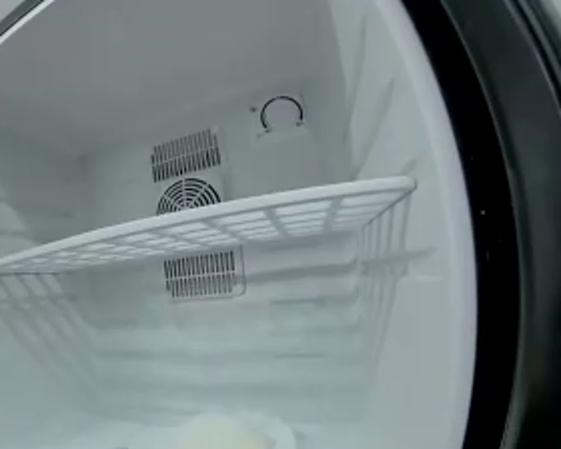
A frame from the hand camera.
Query: the depth at pixel (69, 367)?
Result: Around 11.3 inches
Query: Please tell me the depth of pixel (235, 155) as seen from the camera.
Result: Around 14.4 inches
Query: How much is the distance from pixel (31, 391) to pixel (15, 141)?
Result: Around 12.3 inches
Query: distance from camera to pixel (179, 185)?
Result: Around 14.3 inches
Query: Pixel (235, 155) to pixel (179, 185), how far?
Result: Around 3.0 inches
Query: Can you measure pixel (129, 81) to pixel (221, 385)?
Result: Around 14.1 inches
Query: Would you say pixel (15, 141) sits under 24 inches away from the camera? Reply YES or NO.
Result: YES
